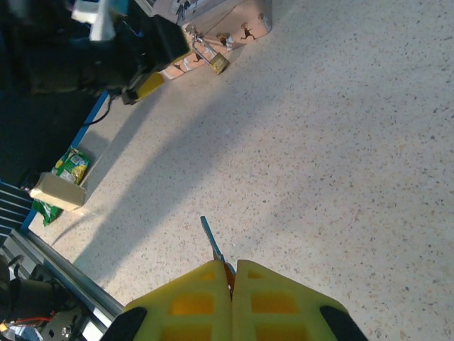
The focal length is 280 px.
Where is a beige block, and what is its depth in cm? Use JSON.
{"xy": [55, 192], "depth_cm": 50.8}
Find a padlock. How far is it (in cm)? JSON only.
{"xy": [216, 64], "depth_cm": 49.0}
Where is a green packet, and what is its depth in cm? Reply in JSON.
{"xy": [67, 167], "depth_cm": 60.5}
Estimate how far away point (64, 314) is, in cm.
41.7
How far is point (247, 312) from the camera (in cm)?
6.2
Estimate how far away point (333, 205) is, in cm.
28.7
